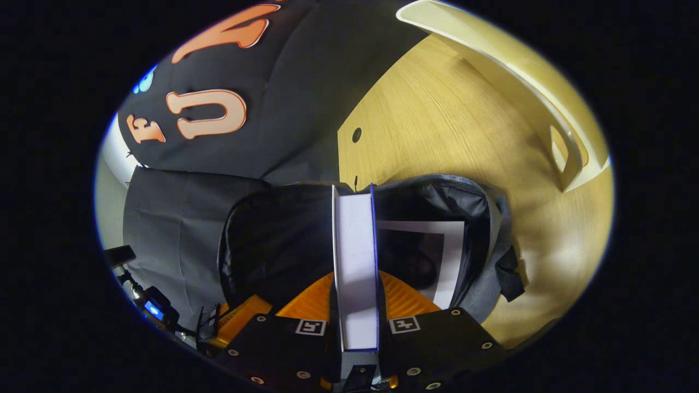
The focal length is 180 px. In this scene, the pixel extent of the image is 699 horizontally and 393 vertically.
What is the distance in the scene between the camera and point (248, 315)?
0.12m

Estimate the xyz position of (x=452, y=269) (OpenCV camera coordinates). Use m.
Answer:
(0.134, 0.103, 0.189)

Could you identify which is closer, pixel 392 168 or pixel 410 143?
pixel 410 143

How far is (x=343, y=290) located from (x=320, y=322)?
56 mm

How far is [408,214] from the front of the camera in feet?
0.92

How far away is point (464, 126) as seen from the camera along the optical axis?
0.687 feet

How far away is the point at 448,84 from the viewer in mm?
222

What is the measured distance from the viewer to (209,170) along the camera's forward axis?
69.8 cm

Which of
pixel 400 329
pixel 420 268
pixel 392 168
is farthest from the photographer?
pixel 392 168

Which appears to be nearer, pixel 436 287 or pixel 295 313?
pixel 295 313

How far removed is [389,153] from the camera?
15.07 inches

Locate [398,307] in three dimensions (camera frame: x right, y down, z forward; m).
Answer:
(0.027, 0.069, 0.081)

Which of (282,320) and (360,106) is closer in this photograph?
(282,320)

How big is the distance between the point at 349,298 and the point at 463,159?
0.25 metres

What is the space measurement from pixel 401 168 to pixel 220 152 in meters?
0.77

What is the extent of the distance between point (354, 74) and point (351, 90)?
0.08 m

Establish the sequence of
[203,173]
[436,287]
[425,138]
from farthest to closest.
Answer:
[203,173]
[425,138]
[436,287]

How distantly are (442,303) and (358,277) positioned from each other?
0.563 feet

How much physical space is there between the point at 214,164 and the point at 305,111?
0.57m

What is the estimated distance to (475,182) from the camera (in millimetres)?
200

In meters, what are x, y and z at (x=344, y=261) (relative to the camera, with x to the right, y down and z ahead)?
(-0.005, 0.053, 0.129)

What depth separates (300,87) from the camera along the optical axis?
412 mm

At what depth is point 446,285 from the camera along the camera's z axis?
19.0 centimetres
